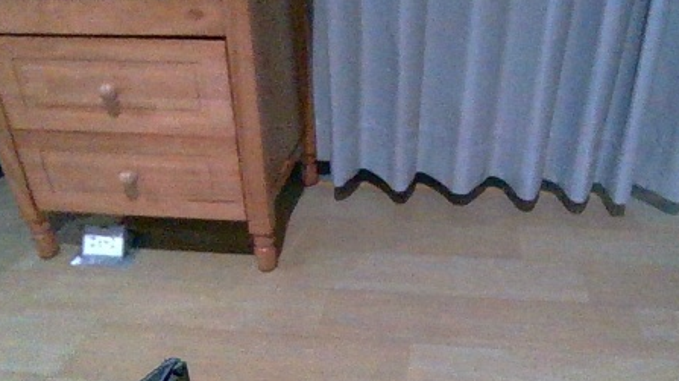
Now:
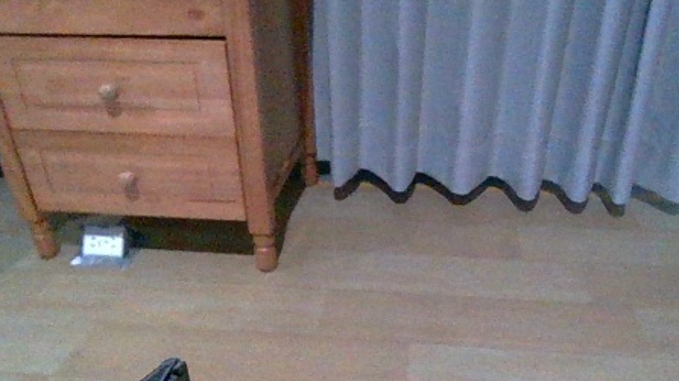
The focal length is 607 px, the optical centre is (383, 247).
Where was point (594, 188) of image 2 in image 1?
[594, 189]
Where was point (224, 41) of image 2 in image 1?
[223, 41]
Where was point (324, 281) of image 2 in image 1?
[324, 281]
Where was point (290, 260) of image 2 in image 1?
[291, 260]
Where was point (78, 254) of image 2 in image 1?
[78, 254]
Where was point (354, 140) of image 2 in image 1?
[354, 140]
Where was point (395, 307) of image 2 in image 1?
[395, 307]
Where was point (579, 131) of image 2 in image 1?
[579, 131]
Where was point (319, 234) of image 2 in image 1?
[319, 234]
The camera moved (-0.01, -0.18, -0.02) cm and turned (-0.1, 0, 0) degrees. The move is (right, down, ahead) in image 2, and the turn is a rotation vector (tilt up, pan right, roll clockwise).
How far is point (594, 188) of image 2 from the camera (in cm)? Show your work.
Match in image 1: (594, 189)
Lens distortion: small
Corrected for the turn = (594, 189) rotated by (0.1, 0, 0) degrees = (594, 188)
Shift in x = 594 - 594 = 0 px, too small to triangulate
Depth ≈ 130.0 cm
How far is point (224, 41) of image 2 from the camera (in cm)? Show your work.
Match in image 1: (223, 41)
Lens distortion: small
Corrected for the turn = (223, 41) rotated by (0.1, 0, 0) degrees = (223, 40)
Shift in x = 223 - 224 = -1 px, too small to triangulate
Depth ≈ 84.2 cm
